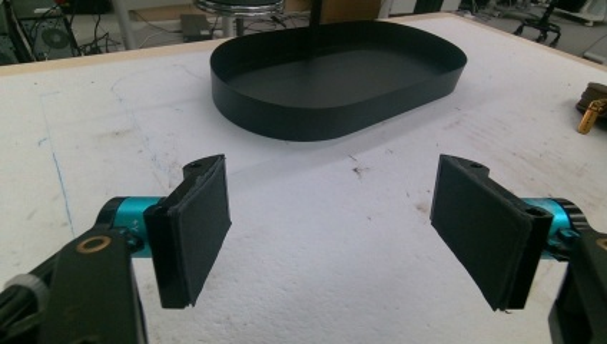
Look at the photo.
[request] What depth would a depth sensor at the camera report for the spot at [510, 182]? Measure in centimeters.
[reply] 23.8 cm.
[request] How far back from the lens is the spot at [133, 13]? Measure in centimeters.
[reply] 207.0 cm or so.
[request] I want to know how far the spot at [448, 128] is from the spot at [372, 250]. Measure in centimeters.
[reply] Around 17.1 cm.
